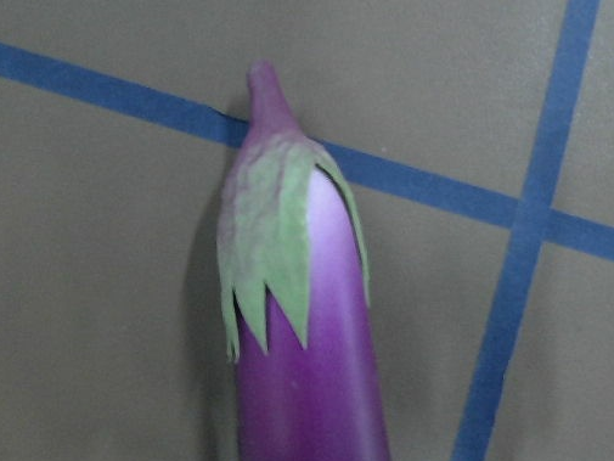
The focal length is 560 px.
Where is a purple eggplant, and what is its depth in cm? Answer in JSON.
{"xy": [292, 257], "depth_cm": 13.1}
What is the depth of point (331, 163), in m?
0.147
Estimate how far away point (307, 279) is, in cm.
13.1
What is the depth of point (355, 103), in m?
0.173
